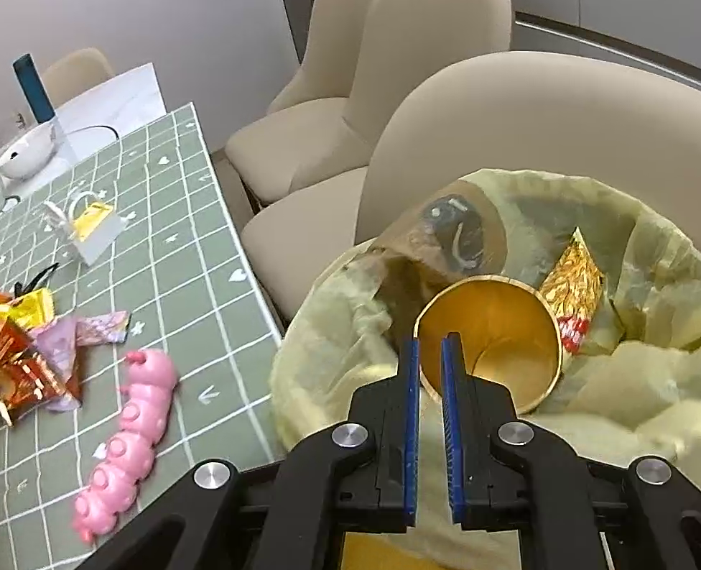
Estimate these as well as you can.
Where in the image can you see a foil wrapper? (577, 290)
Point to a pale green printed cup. no pale green printed cup visible
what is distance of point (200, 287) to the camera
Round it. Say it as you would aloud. thirty-six centimetres
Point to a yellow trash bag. (663, 387)
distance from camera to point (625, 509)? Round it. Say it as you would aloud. six centimetres
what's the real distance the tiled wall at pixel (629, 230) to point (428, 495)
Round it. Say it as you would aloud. tiled wall not found
